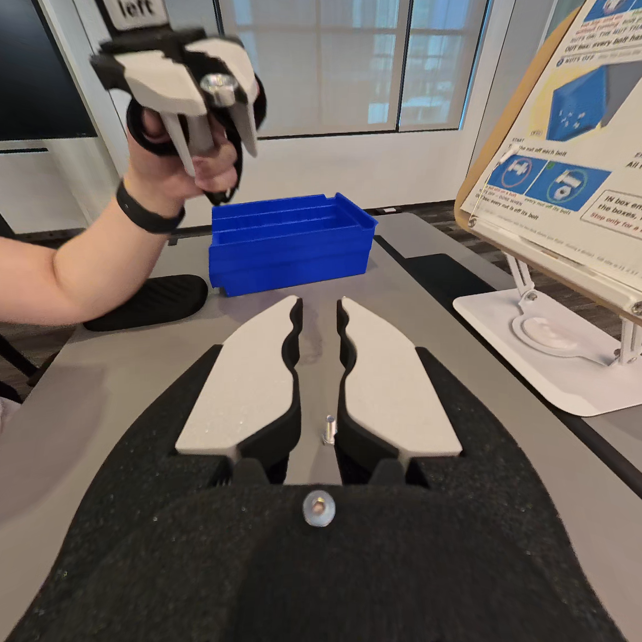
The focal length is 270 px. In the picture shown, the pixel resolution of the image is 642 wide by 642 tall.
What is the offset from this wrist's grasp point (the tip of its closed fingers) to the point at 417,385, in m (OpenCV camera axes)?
(0.029, 0.029, -0.064)

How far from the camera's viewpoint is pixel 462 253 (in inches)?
23.29

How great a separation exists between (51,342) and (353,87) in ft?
9.90

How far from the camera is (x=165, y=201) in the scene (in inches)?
11.22

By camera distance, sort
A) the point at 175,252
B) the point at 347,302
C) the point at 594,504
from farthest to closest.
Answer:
the point at 175,252 → the point at 594,504 → the point at 347,302

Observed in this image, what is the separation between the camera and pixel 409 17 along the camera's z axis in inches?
88.41

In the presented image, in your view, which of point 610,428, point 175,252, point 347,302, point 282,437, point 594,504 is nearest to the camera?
point 282,437

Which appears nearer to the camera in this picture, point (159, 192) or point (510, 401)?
point (159, 192)

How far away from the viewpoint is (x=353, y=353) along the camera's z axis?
0.09 meters

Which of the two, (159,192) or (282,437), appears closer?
(282,437)

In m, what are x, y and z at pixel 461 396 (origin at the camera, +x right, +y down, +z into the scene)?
(0.039, 0.021, 0.076)

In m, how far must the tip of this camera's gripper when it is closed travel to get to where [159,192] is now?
0.24

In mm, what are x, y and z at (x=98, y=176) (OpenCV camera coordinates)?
(-1748, -1134, 2112)

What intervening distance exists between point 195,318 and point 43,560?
297mm

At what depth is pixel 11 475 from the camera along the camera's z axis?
10.15 inches

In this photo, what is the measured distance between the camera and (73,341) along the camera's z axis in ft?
1.32

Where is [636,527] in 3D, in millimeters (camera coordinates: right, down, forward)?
(248, 162, 212)

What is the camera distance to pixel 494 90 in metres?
2.61

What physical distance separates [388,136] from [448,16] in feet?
3.13

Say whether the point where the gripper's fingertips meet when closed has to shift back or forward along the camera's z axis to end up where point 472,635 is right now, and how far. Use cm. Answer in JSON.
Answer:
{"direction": "back", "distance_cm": 10.7}

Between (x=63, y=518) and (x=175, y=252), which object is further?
(x=175, y=252)

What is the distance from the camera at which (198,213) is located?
2.65m

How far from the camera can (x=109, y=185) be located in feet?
7.15

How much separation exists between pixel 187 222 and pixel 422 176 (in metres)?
2.56

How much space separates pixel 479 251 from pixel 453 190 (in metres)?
1.38

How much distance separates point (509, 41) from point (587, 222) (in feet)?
11.47

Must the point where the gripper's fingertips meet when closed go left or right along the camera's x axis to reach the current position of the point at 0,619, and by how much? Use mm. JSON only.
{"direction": "left", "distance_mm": 218}
